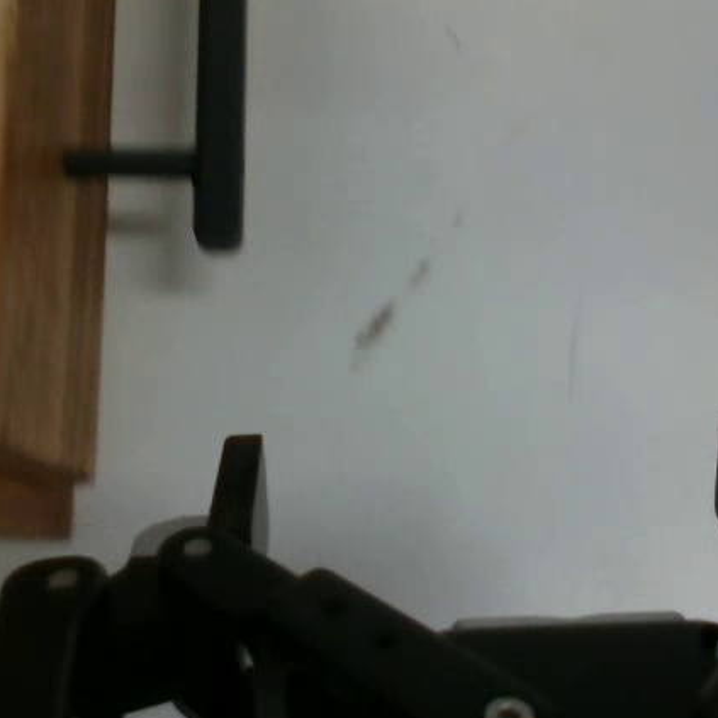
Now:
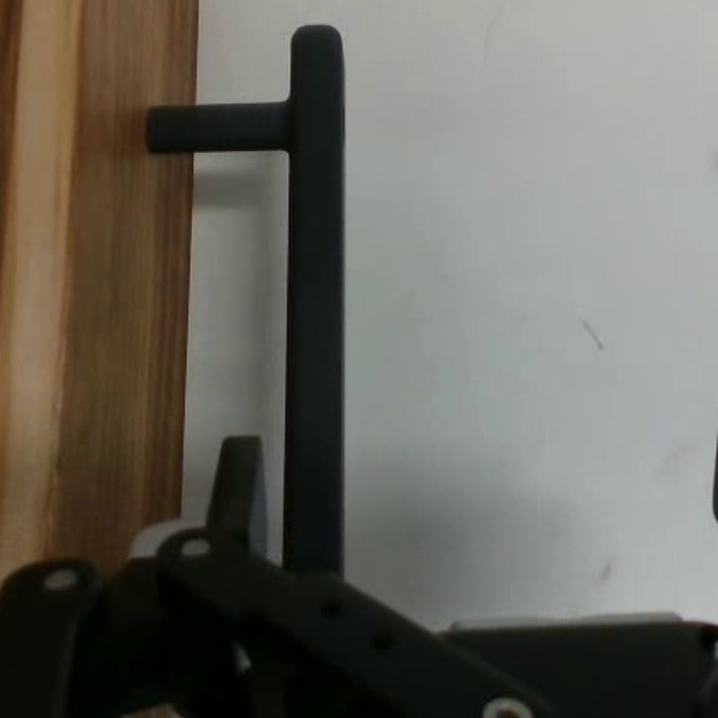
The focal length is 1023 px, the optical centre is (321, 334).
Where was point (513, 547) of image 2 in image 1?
[383, 203]
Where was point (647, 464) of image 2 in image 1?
[490, 139]
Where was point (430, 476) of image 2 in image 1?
[318, 150]
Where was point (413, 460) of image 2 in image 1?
[305, 138]
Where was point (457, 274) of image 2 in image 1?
out of view
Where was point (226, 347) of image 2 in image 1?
[150, 47]
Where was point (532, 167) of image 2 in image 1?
out of view
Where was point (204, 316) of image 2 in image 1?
[132, 23]
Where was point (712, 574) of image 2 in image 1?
[537, 220]
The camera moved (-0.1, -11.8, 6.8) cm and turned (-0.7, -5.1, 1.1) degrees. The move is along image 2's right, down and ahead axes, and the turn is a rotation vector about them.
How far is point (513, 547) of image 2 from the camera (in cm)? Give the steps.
Match in image 1: (383, 203)
Lens distortion: small
With the camera's turn undone = (383, 203) rotated by (0.7, 5.1, -1.1) degrees = (473, 187)
Shift in y = 187 − 547 = -360 px
Pixels from centre = 187 − 334 = -147 px
Depth = (focal length × move down − pixels from centre × move ahead) / shift = (1023 × (-11.8) − (-147) × 6.8) / (-360) = (-12071.4 − (-999.6)) / (-360) = -11071.8 / (-360) = 30.8 cm
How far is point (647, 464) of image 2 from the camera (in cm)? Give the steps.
Match in image 1: (490, 139)
Lens distortion: small
With the camera's turn undone = (490, 139) rotated by (0.7, 5.1, -1.1) degrees = (582, 118)
Shift in y = 118 − 464 = -346 px
Pixels from centre = 118 − 334 = -216 px
Depth = (focal length × move down − pixels from centre × move ahead) / shift = (1023 × (-11.8) − (-216) × 6.8) / (-346) = (-12071.4 − (-1468.8)) / (-346) = -10602.6 / (-346) = 30.6 cm
